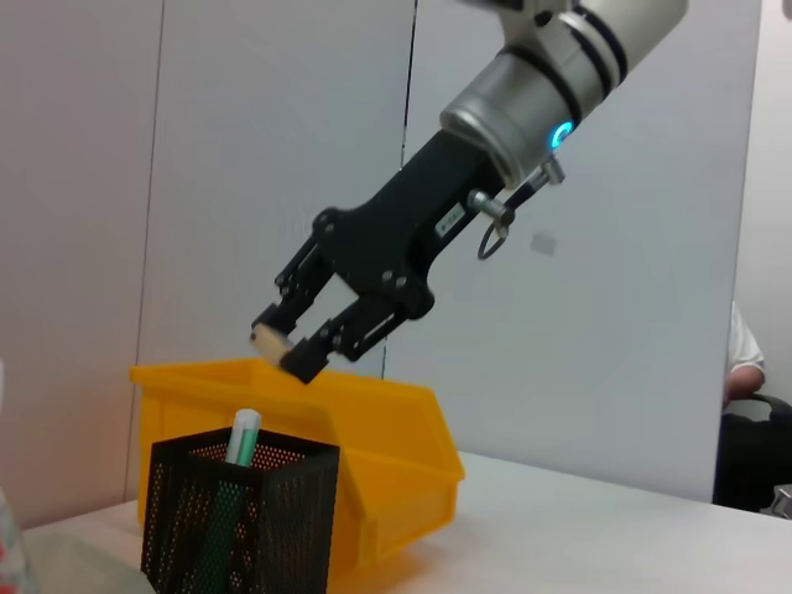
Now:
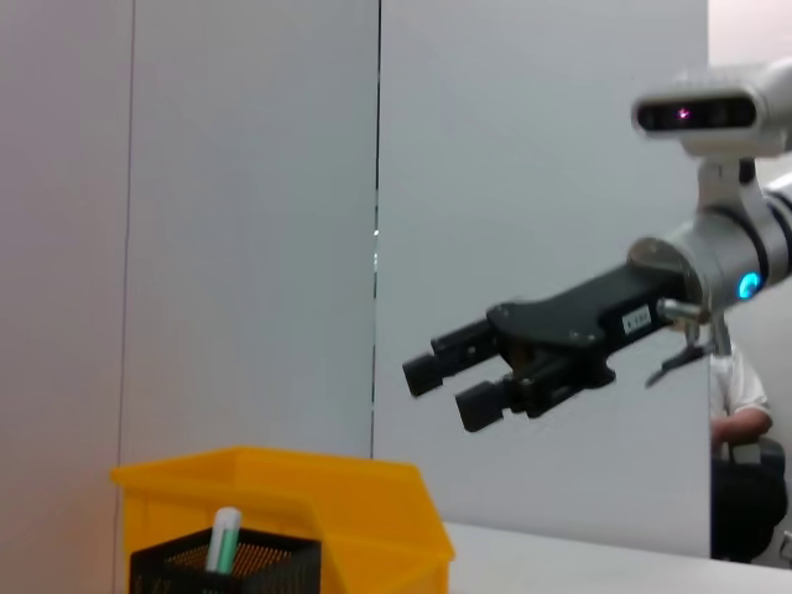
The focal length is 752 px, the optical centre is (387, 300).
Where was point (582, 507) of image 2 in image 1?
[589, 445]
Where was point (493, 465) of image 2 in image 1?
[503, 399]
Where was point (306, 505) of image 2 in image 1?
[325, 413]
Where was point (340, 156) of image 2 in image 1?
[373, 74]
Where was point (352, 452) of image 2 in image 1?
[364, 376]
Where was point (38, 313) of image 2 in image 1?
[63, 207]
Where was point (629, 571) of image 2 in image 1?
[632, 508]
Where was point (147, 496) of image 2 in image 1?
[166, 396]
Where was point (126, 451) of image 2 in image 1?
[145, 353]
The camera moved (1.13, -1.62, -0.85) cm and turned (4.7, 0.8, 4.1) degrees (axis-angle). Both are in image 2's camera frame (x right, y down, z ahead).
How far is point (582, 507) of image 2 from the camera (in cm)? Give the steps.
Match in image 1: (589, 445)
Lens distortion: small
Corrected for the turn = (589, 445) rotated by (-4.7, -0.8, -4.1) degrees = (594, 495)
Parallax in x = 594 - 582 = 12 px
Pixels from centre = 594 - 387 = 207 px
Depth = (focal length · move right - pixels from centre · move ahead) / parallax = (752 · 1.13 - 207 · (-0.85)) / 12 = (849.76 - (-175.95)) / 12 = 1025.71 / 12 = 85.5 cm
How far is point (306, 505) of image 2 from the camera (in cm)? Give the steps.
Match in image 1: (325, 413)
Lens distortion: small
Corrected for the turn = (325, 413) rotated by (-4.7, -0.8, -4.1) degrees = (324, 482)
Parallax in y = 482 - 505 = -23 px
Pixels from centre = 482 - 300 = 182 px
Depth = (focal length · move down - pixels from centre · move ahead) / parallax = (752 · (-1.62) - 182 · (-0.85)) / (-23) = (-1218.24 - (-154.7)) / (-23) = -1063.54 / (-23) = 46.2 cm
